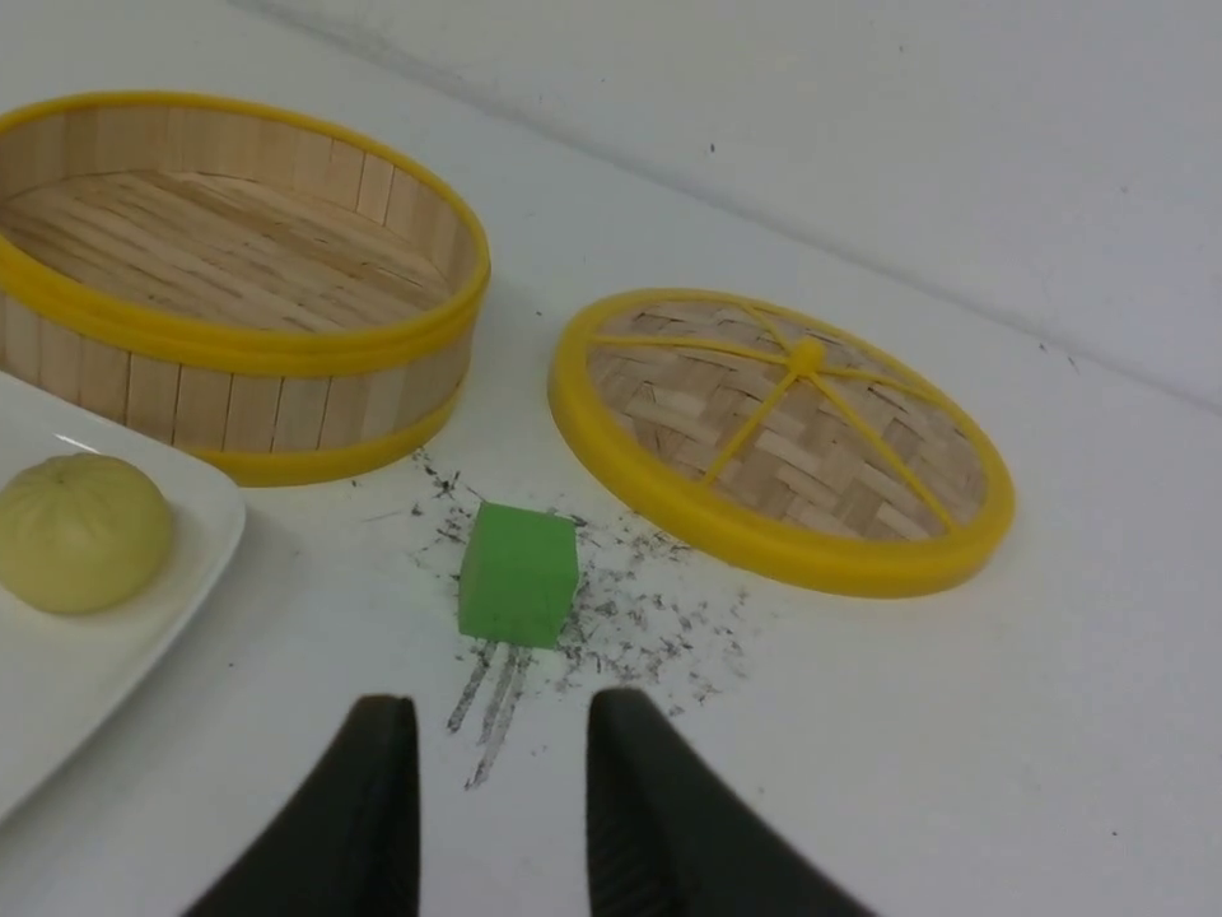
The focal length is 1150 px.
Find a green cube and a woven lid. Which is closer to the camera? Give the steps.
Green cube: at (517, 577), depth ≈ 39.0 cm
Woven lid: at (789, 450), depth ≈ 49.4 cm
Compare the depths: 39.0 < 49.4
Answer: green cube
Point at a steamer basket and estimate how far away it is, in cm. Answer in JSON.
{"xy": [218, 263], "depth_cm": 52.0}
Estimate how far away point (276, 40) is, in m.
0.853
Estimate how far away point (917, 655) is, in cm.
44.9
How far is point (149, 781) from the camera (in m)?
0.329
